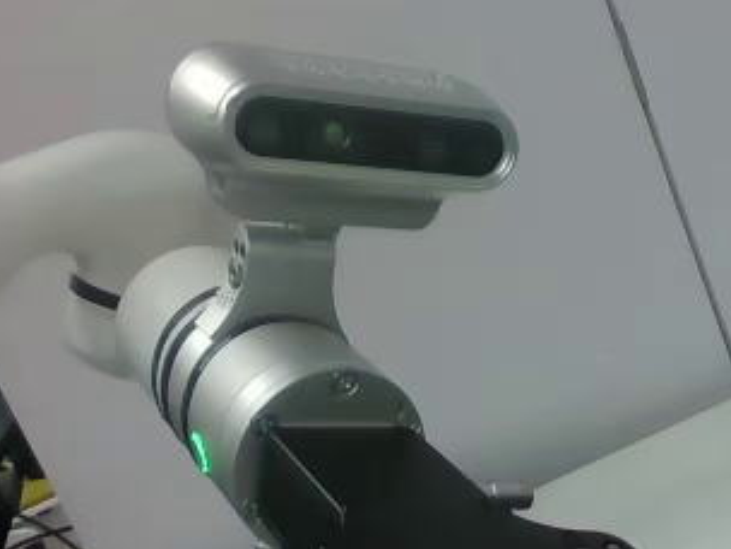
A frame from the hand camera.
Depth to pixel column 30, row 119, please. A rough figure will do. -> 814mm
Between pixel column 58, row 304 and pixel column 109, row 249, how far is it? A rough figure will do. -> 296mm
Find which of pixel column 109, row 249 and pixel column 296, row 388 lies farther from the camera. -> pixel column 109, row 249
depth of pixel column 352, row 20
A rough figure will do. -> 821mm
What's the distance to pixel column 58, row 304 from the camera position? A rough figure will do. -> 837mm
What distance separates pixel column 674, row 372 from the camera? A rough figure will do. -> 894mm
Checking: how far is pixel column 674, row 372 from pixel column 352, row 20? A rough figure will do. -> 291mm
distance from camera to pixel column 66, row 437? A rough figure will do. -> 856mm
